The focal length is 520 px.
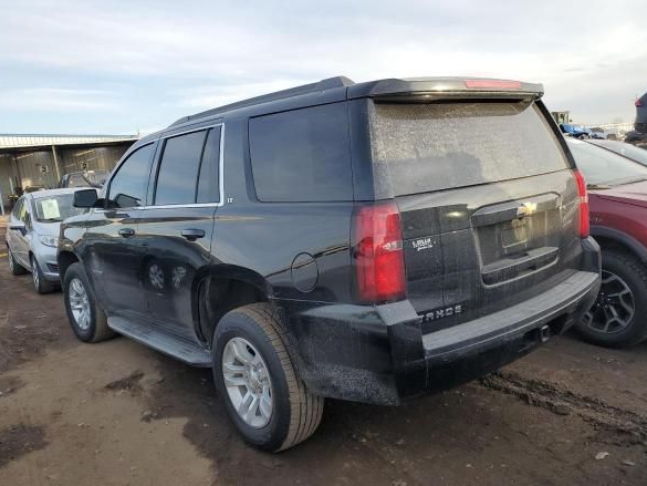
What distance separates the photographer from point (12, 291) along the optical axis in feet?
27.3

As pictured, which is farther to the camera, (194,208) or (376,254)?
(194,208)

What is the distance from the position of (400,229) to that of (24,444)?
113 inches

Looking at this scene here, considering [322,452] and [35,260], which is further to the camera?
[35,260]

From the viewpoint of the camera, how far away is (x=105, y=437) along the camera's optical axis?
3402 millimetres

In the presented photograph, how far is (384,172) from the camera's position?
2400 millimetres

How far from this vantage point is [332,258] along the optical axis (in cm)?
243

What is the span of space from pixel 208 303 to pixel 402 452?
1513 mm

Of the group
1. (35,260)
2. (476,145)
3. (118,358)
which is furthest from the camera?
(35,260)

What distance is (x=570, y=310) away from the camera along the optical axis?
9.66 feet

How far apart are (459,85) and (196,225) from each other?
5.78ft

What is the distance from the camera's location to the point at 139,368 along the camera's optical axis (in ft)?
15.0

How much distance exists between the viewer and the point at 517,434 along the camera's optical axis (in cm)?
299

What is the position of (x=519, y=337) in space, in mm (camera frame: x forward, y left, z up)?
(2630, -986, -474)

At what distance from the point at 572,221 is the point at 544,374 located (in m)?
1.15

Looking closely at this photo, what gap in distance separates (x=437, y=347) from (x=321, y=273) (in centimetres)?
63

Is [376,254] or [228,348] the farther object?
[228,348]

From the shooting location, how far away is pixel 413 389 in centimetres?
238

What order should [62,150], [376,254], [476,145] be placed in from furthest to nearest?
[62,150]
[476,145]
[376,254]

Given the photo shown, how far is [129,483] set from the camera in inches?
113

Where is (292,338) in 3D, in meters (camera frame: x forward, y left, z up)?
(2.70, 0.16, -0.49)

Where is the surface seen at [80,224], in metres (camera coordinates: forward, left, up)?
(5.02, 2.33, 0.18)

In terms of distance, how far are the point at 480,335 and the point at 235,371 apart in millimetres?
1479
